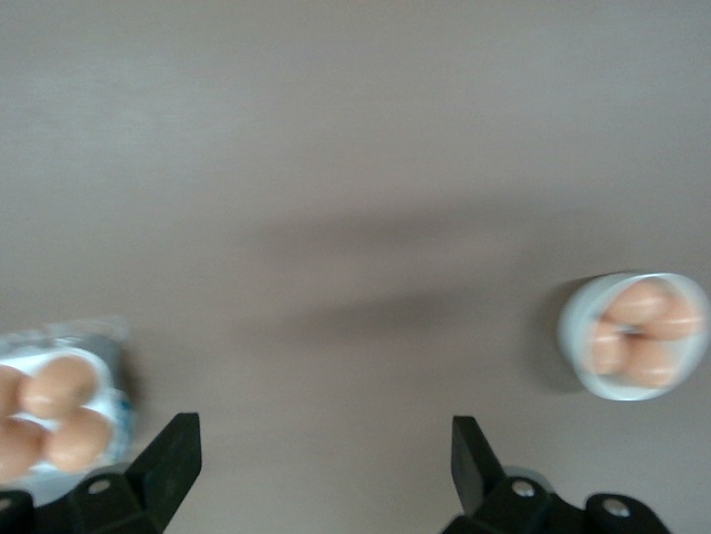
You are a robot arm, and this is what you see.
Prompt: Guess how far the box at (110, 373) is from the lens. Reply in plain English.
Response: The depth is 33.5 centimetres.

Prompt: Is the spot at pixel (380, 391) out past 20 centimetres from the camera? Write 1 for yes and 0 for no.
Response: 1

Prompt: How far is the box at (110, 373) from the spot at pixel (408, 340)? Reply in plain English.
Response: About 24.6 centimetres apart.

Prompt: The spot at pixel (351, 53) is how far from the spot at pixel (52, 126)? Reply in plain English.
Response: My estimate is 22.3 centimetres.

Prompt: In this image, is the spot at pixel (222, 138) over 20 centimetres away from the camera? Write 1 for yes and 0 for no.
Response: 1

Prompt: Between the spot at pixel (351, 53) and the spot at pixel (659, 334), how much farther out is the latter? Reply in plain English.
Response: by 5.4 centimetres

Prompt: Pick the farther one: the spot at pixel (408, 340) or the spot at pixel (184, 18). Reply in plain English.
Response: I think the spot at pixel (408, 340).

